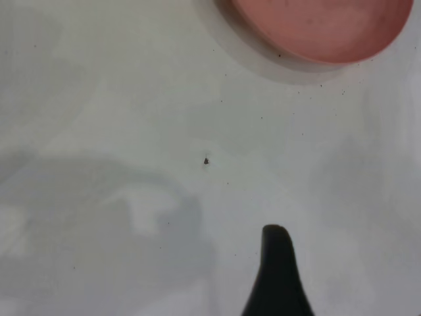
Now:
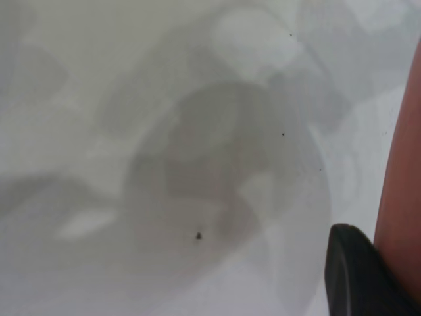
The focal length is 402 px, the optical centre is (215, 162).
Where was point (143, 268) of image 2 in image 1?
[160, 194]
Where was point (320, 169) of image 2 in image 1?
[320, 86]
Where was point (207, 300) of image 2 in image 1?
[222, 217]
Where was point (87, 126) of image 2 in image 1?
[89, 73]
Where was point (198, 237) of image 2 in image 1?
[207, 164]
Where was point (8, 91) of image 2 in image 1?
[13, 50]
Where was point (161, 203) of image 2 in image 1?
[168, 136]
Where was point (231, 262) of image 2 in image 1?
[241, 182]
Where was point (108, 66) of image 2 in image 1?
[98, 14]
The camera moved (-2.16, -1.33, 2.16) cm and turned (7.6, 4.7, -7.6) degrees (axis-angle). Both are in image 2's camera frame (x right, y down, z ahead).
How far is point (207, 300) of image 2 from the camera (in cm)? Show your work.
Match in image 1: (222, 217)
Lens distortion: small
With the camera's turn undone = (222, 217) rotated by (-7.6, -4.7, 7.6) degrees = (178, 271)
Disparity in x = 178 - 207 = -29 px
Pixels from centre = 178 - 215 = -37 px
Depth = (focal length · move right - pixels from centre · move ahead) / disparity = (402 · (-2.16) - (-37) · 2.16) / (-29) = (-868.32 - (-79.92)) / (-29) = -788.4 / (-29) = 27.2 cm
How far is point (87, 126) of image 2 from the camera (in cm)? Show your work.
Match in image 1: (89, 73)
Lens distortion: small
With the camera's turn undone = (89, 73) rotated by (-7.6, -4.7, 7.6) degrees = (65, 108)
Disparity in x = 65 - 87 = -22 px
Pixels from centre = 65 - 215 = -150 px
Depth = (focal length · move right - pixels from centre · move ahead) / disparity = (402 · (-2.16) - (-150) · 2.16) / (-22) = (-868.32 - (-324)) / (-22) = -544.32 / (-22) = 24.7 cm
